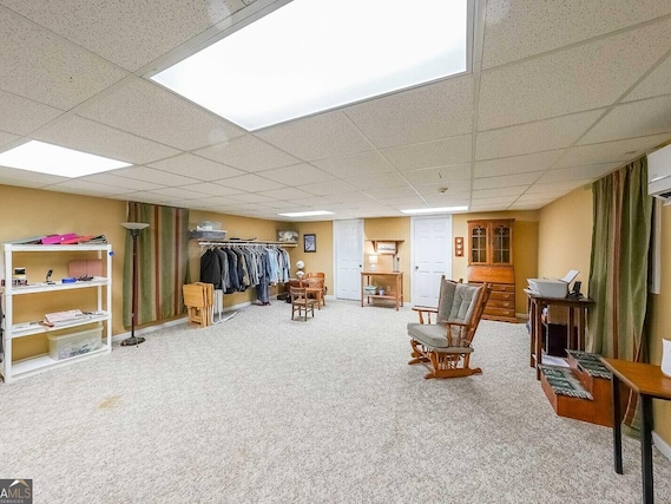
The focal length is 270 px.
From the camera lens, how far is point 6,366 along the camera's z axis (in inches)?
114

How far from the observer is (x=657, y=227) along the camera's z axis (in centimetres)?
204

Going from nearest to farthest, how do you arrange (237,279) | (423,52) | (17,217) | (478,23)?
(478,23) → (423,52) → (17,217) → (237,279)

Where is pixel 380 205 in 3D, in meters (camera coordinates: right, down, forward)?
(0.82, -0.84, 5.02)

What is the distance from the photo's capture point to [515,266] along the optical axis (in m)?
5.65

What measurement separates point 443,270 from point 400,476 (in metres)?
5.22

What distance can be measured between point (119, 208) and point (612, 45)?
5.54 metres

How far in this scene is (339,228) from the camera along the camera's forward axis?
299 inches

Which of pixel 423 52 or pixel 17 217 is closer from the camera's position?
pixel 423 52

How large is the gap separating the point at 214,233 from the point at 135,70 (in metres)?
4.53

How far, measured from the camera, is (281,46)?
3.77 feet

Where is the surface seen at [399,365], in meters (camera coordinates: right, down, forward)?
(0.77, 1.38, 3.30)

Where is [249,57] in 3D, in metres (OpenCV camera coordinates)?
(-0.39, -0.87, 1.21)

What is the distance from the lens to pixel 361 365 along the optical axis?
332 centimetres

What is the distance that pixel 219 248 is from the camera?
223 inches

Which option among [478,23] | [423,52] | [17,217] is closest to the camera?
[478,23]

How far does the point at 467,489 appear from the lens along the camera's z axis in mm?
1597

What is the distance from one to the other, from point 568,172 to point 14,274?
6195 millimetres

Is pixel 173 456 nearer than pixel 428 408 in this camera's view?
Yes

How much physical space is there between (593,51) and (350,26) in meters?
0.93

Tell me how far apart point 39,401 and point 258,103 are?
11.1ft

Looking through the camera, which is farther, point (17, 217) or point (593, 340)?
point (17, 217)

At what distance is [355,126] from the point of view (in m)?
1.70
